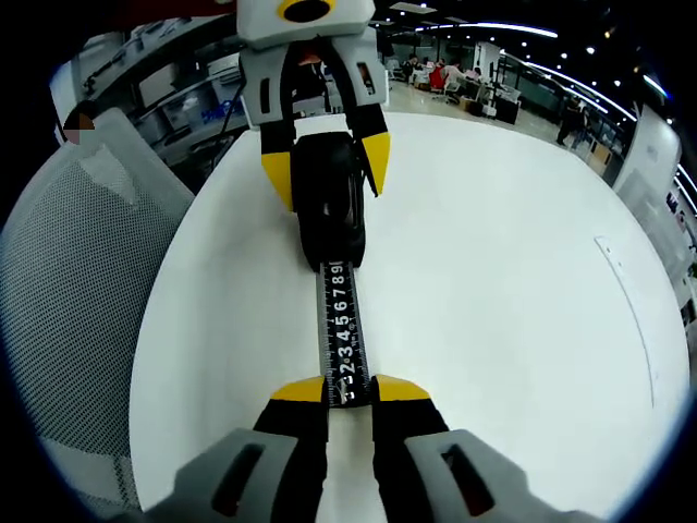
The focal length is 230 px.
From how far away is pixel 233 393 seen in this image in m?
0.117

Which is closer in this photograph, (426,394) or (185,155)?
(426,394)

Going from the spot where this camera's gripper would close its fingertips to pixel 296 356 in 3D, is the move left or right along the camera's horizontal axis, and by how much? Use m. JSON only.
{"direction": "left", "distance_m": 0.039}

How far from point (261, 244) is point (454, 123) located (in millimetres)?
511

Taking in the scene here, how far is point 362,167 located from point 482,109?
15.623 feet

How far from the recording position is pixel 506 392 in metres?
0.111

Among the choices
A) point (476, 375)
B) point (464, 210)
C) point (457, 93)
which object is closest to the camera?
point (476, 375)

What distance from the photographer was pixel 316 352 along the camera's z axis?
0.136 m

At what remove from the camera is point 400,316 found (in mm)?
150

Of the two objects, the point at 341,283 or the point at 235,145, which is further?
the point at 235,145

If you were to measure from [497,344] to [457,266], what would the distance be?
2.80 inches

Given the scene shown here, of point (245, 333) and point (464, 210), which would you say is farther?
point (464, 210)

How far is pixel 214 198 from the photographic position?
24.8 centimetres

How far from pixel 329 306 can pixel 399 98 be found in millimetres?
4684

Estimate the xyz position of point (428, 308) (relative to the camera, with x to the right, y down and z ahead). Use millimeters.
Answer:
(53, 27, 152)

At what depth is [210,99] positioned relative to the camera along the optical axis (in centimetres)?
76.8

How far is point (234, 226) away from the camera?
0.694ft

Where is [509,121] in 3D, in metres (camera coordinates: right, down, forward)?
(3.129, -2.961, 3.081)

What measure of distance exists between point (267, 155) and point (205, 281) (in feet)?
0.384

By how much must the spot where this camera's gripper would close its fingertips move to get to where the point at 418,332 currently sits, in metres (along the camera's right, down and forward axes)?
(0.039, -0.020, 0.017)

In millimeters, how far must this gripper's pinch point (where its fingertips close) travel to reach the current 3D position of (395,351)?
27

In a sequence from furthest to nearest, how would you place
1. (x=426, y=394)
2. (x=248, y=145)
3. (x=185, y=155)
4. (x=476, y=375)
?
1. (x=185, y=155)
2. (x=248, y=145)
3. (x=476, y=375)
4. (x=426, y=394)

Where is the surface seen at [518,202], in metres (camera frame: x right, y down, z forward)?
(0.218, -0.089, 0.235)

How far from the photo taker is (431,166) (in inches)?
10.85

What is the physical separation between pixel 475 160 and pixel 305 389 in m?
0.374

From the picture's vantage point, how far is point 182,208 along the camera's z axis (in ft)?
0.799

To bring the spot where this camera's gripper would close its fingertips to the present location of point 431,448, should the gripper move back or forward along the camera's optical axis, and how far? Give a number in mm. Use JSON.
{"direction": "back", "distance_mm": 76}
